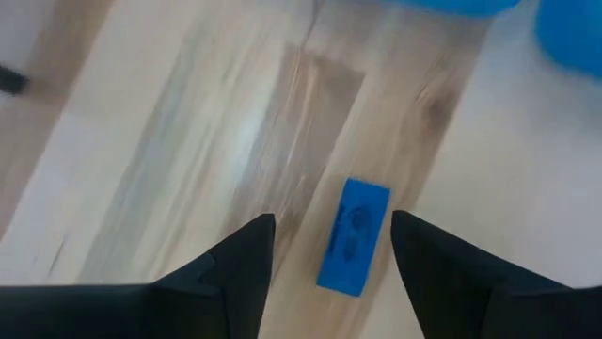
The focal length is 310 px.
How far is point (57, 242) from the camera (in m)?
0.15
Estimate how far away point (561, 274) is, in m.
0.13
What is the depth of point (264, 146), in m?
0.14
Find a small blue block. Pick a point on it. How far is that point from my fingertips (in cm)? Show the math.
Where the fingertips would meet: at (332, 226), depth ≈ 11.0 cm
Small blue block: at (355, 236), depth ≈ 13.5 cm
Forward = object depth - fingertip depth = 13.5 - 11.0 = 2.5 cm
Right of the fingertips ≈ 1.3 cm
Down from the fingertips ≈ 0.9 cm
Straight-line distance = sqrt(forward^2 + right^2 + down^2) = sqrt(2.5^2 + 1.3^2 + 0.9^2) = 3.0 cm
